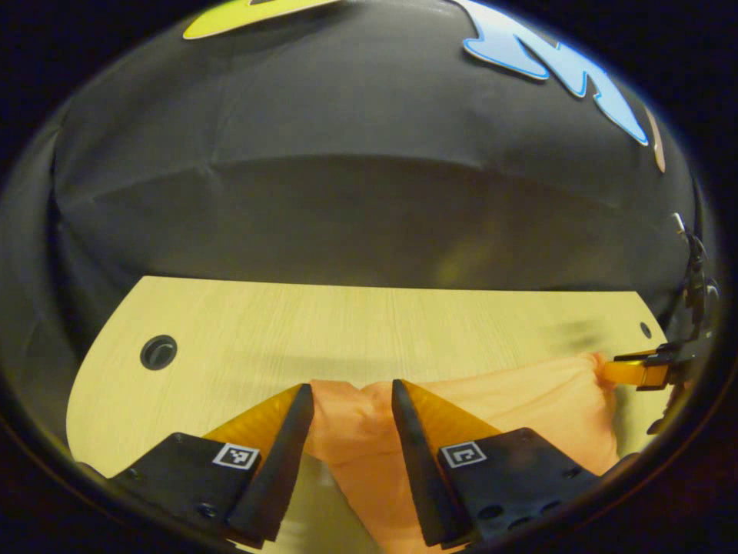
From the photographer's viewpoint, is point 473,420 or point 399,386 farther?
point 399,386

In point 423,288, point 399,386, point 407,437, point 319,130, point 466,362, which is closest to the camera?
point 407,437

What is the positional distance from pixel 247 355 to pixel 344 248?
0.20m

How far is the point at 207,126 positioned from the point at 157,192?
0.14m

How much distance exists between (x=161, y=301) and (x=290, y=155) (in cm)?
33.7

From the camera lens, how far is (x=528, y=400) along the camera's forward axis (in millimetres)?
229

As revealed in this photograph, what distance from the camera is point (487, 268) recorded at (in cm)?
33.2

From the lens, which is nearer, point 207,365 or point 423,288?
point 207,365

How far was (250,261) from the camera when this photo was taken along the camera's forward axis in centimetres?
32.2

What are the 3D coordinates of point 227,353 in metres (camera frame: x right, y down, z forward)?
(-0.177, 0.109, 0.259)

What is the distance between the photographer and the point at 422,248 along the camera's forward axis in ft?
1.03

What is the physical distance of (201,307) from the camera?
0.31m

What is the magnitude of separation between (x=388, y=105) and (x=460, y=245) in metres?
0.22

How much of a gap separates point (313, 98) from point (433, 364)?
380mm

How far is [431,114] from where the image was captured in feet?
0.68

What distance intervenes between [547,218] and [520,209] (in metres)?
0.06

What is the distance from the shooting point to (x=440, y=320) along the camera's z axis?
345mm

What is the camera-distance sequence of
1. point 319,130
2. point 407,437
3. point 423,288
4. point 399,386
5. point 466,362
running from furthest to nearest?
1. point 423,288
2. point 466,362
3. point 319,130
4. point 399,386
5. point 407,437

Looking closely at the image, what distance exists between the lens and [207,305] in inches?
12.43

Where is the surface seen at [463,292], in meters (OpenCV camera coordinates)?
(0.161, 0.028, 0.398)

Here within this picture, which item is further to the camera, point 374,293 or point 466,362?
point 374,293

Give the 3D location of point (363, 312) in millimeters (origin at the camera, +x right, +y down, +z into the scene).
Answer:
(-8, 57, 347)

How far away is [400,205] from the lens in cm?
27.6
